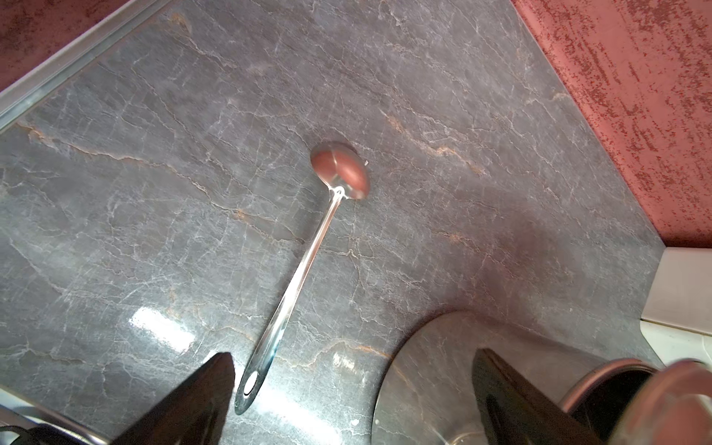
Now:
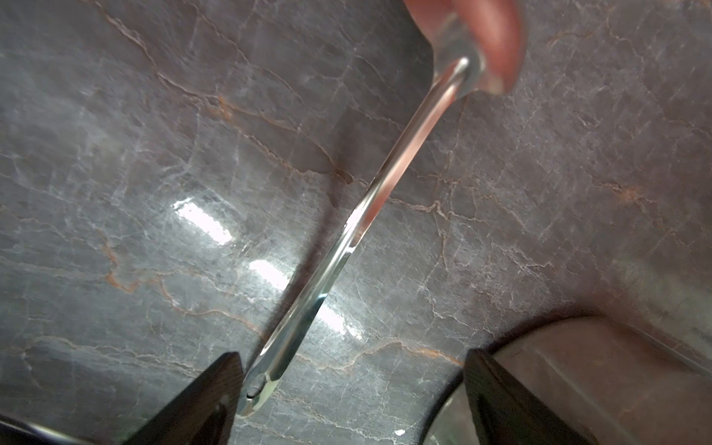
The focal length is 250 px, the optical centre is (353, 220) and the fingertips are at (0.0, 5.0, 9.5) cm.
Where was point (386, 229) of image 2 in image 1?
[325, 267]
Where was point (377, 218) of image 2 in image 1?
[319, 262]
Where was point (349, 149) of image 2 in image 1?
[301, 227]
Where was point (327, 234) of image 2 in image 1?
[292, 272]
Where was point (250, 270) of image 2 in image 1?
[249, 298]
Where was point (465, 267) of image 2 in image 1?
[374, 286]
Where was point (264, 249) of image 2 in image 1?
[257, 284]
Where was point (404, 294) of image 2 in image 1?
[341, 307]
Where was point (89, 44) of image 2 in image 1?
[182, 193]
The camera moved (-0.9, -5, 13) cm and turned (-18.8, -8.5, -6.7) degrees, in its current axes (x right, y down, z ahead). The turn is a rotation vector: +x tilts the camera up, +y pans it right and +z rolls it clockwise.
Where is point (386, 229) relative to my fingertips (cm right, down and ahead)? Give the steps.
In image 1: (325, 267)
Lens distortion: small, but non-square pixels can throw off triangulation
Depth by eye ~ 15.1 cm
Right of the camera = (x - centre x) * depth / focal length = (386 - 353) * 15.1 / 250 = 2.0 cm
Down from the camera = (y - centre y) * depth / focal length = (229 - 220) * 15.1 / 250 = 0.5 cm
Offset = (right, down, depth) - fingertips = (2.0, 0.5, 15.1) - (0.0, 5.0, 9.5) = (2.0, -4.5, 5.6) cm
Between the fingers? no
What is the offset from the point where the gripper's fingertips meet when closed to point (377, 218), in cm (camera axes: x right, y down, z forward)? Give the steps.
In image 1: (319, 262)
Lens distortion: small, but non-square pixels can throw off triangulation
Depth by eye ~ 14.8 cm
Right of the camera = (x - centre x) * depth / focal length = (377 - 353) * 14.8 / 250 = 1.4 cm
Down from the camera = (y - centre y) * depth / focal length = (218 - 220) * 14.8 / 250 = -0.1 cm
Offset = (right, down, depth) - fingertips = (1.4, -0.1, 14.8) - (0.0, 5.0, 9.5) = (1.4, -5.1, 5.3) cm
Between the fingers? no
